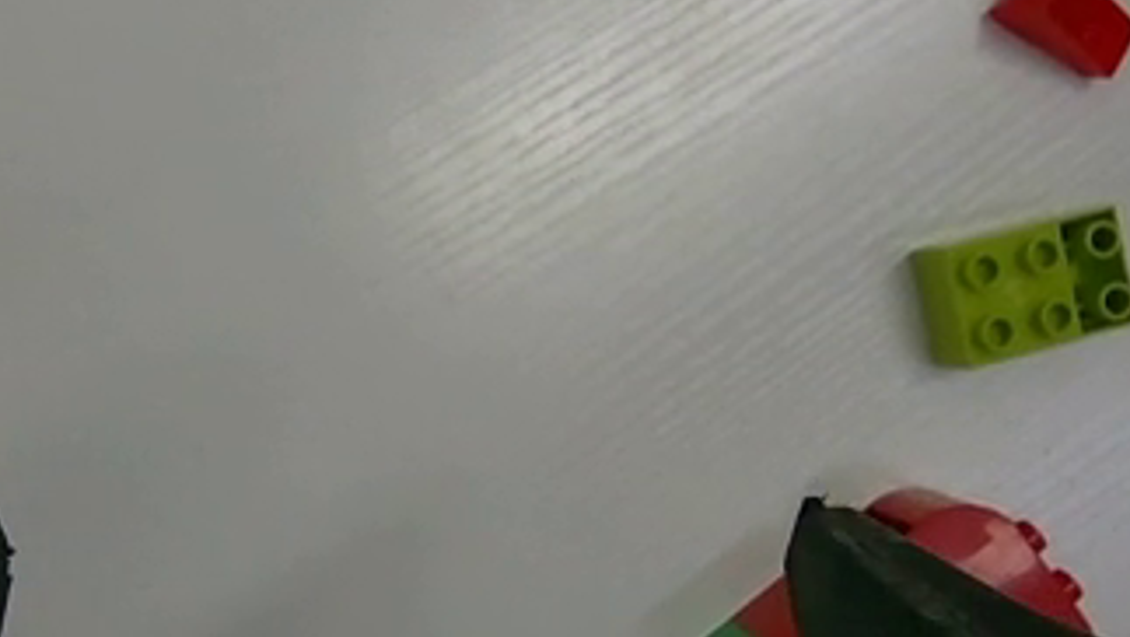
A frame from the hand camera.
<question>Would shoving the green brick @ [1019, 292] leftward bring it closer to the middle of the picture?</question>
<answer>Yes.</answer>
<question>To move the green brick @ [1019, 292] toward the middle of the image, do I slide it right or left?</question>
<answer>Left.</answer>
